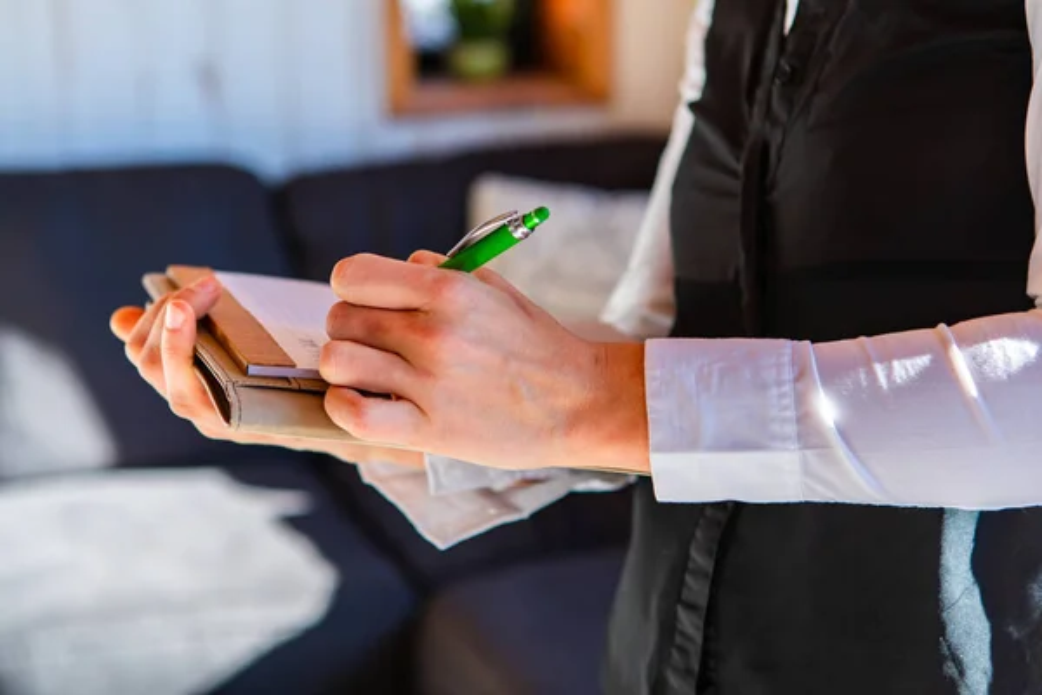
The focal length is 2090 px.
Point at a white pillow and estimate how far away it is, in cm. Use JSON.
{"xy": [563, 240], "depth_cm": 270.0}
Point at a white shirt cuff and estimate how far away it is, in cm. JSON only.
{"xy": [723, 421], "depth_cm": 99.4}
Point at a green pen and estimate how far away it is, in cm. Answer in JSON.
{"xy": [494, 238], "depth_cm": 103.7}
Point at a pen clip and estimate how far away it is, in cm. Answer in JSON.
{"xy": [483, 231], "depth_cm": 104.9}
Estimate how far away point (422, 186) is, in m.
2.782
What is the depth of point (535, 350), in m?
0.990
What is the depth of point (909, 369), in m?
0.975
